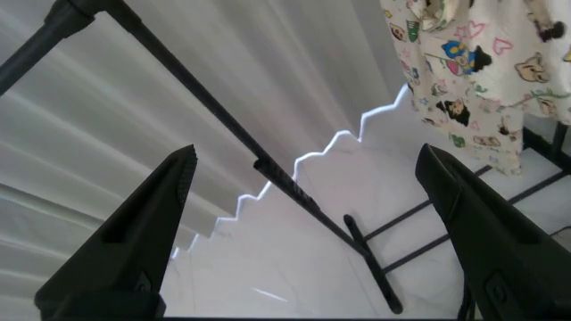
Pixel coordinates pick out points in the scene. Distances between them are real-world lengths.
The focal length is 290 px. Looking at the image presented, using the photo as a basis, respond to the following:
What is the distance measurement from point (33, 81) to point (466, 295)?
4.812ft

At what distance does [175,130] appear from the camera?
3.729 ft

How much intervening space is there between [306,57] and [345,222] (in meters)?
0.675

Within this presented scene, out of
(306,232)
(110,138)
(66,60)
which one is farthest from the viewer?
(306,232)

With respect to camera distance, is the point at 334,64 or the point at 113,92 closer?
the point at 113,92

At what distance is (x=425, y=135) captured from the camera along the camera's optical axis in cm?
123.1

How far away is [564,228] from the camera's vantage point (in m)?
0.855

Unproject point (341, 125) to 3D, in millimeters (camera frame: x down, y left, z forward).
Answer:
(-180, -278, 1397)

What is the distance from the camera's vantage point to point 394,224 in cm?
110.3

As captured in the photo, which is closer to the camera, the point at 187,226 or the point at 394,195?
the point at 394,195

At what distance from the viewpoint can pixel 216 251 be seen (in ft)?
4.800

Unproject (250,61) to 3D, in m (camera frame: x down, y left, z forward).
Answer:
(-0.367, 0.123, 1.048)

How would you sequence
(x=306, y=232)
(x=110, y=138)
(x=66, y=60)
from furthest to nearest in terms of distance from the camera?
(x=306, y=232)
(x=110, y=138)
(x=66, y=60)

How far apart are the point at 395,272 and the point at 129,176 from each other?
1.100 m

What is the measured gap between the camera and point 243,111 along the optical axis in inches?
46.24

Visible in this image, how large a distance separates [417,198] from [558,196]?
1.335 ft

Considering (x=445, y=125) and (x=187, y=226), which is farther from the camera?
(x=187, y=226)

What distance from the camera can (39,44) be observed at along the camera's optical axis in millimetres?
342

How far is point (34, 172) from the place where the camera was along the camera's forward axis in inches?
40.72

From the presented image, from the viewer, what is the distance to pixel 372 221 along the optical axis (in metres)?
1.157

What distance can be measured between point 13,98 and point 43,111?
0.076m

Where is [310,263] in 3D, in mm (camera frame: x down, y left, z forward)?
(419, -108, 1193)

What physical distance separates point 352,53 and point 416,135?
17.70 inches
